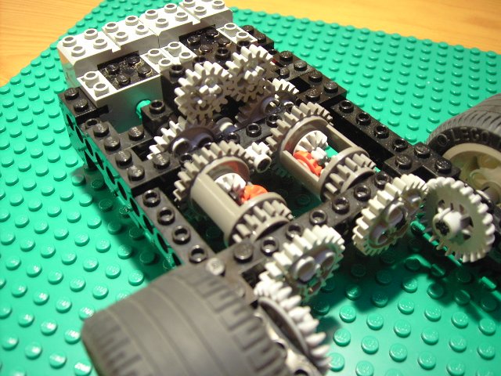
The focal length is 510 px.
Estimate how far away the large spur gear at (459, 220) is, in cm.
14.4
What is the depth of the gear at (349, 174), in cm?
14.9
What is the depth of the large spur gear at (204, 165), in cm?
14.9
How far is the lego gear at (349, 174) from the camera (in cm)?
14.9
